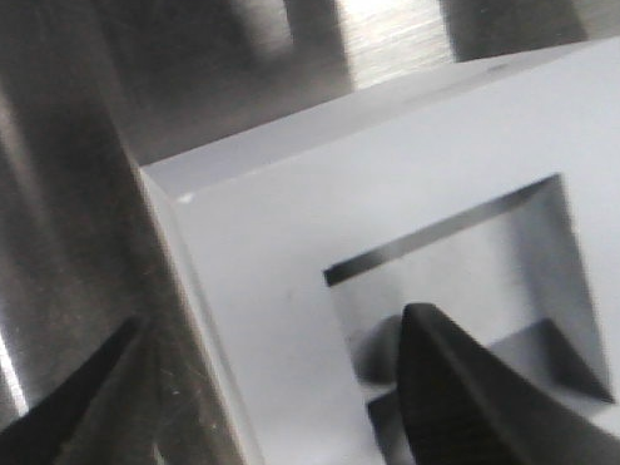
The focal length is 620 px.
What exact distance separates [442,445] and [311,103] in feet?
0.327

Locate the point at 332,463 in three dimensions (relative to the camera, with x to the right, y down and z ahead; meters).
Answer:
(0.004, 0.041, 0.115)

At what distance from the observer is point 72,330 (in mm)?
164

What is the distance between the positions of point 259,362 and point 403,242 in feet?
0.123

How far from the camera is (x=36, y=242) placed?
0.158 m

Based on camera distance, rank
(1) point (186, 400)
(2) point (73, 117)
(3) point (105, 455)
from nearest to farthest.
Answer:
(3) point (105, 455) → (2) point (73, 117) → (1) point (186, 400)

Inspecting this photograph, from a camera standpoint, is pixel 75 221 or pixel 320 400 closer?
pixel 320 400

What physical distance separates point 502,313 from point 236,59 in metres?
0.093

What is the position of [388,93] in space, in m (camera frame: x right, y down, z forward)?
(0.019, -0.033, 0.145)

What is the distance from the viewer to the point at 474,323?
133 millimetres

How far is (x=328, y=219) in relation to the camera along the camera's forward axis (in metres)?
0.106

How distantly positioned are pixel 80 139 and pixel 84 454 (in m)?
0.100

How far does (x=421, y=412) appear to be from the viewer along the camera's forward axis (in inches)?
4.38

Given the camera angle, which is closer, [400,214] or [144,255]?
[400,214]

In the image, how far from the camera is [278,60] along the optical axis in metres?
0.168

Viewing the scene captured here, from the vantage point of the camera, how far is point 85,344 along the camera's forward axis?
16.4 cm

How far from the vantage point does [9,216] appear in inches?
6.09

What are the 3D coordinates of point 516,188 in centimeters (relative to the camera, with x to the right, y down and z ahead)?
(3.8, -0.8, 11.6)

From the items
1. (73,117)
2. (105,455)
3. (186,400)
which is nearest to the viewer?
(105,455)

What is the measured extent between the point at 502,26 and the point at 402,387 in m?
0.118

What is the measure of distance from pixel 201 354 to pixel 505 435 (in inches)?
4.23

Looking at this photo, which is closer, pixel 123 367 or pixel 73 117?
pixel 123 367

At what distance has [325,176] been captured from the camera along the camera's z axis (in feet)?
0.344
